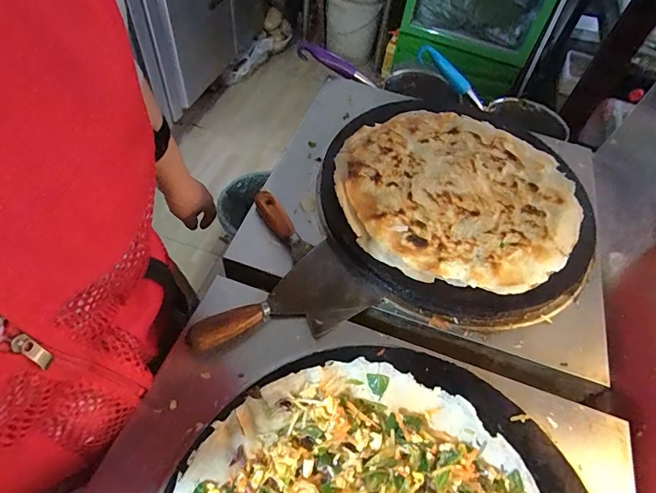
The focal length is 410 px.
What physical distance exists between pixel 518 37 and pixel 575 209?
1.48m

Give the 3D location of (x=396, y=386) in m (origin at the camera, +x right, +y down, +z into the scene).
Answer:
(0.067, 0.137, 0.405)

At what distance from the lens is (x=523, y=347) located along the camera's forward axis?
49.5 cm

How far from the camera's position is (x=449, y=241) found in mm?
523

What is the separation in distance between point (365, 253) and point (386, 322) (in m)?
0.09

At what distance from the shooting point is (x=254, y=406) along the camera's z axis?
0.38 metres

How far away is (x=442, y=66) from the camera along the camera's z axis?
746mm

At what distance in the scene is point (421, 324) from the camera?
505mm

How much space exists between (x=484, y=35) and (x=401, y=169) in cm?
157.8

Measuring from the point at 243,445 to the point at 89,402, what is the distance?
0.14m

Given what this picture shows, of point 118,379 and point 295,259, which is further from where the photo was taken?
point 295,259

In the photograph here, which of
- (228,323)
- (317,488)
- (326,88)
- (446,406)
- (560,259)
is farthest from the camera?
(326,88)

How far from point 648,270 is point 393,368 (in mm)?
484

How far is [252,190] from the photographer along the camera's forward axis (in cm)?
126.0

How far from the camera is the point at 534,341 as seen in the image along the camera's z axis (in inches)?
19.78

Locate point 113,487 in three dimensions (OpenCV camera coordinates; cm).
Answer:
(-19.5, 21.9, 38.0)

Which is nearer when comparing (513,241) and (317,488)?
(317,488)

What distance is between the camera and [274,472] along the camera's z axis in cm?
34.5

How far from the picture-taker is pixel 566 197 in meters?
0.58

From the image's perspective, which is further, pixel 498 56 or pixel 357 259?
pixel 498 56

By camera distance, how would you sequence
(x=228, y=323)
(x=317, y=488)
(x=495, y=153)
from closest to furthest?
(x=317, y=488), (x=228, y=323), (x=495, y=153)

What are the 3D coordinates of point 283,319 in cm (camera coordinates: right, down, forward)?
(-5.0, 8.4, 47.5)

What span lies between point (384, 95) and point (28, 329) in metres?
0.66
